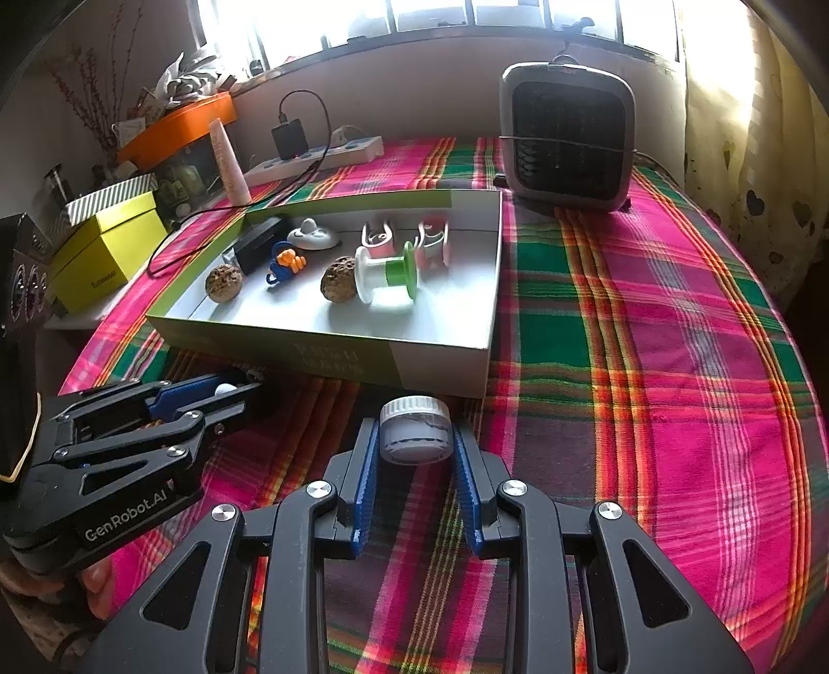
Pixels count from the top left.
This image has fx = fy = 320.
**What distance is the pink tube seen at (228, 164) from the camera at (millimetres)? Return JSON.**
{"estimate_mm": 343}

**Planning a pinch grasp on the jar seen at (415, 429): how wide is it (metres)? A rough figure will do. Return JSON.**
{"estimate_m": 0.03}

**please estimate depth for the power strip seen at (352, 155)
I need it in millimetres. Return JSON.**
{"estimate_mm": 399}

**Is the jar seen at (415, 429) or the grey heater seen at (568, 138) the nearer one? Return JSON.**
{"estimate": "jar"}

